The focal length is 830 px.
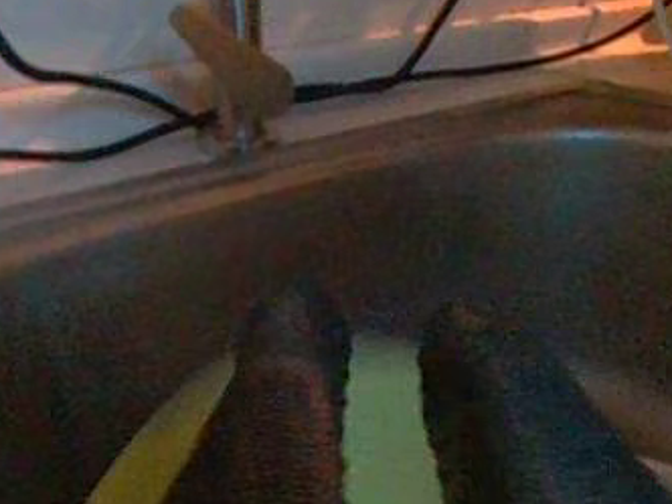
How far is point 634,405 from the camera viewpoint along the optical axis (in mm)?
514

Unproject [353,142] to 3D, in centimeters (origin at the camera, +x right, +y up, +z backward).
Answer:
(1.0, 6.1, -47.0)

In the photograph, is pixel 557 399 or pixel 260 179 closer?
pixel 557 399

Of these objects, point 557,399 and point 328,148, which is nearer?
point 557,399

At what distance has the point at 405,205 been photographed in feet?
1.541

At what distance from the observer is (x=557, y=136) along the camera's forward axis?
1.638 ft

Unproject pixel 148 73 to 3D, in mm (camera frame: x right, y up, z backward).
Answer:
(-103, 97, -449)

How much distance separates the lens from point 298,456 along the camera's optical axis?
65 mm

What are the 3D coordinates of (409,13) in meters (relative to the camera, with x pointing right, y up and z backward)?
(0.050, 0.161, -0.562)

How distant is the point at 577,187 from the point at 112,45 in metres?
0.284

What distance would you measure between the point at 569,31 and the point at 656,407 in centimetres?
29.7

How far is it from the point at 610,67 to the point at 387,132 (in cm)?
22.1

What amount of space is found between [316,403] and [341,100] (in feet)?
1.548

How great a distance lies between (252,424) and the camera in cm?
6.8

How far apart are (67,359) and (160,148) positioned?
0.444ft

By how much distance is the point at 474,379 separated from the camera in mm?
76

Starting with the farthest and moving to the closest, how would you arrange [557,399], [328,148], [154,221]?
[328,148] > [154,221] > [557,399]

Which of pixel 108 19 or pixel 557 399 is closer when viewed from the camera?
pixel 557 399

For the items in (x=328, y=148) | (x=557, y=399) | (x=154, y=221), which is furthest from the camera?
(x=328, y=148)

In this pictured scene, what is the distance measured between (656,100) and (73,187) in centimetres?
37.3

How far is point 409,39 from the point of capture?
56.4 cm

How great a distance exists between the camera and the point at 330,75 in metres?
0.536

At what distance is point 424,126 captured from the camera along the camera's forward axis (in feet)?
1.631
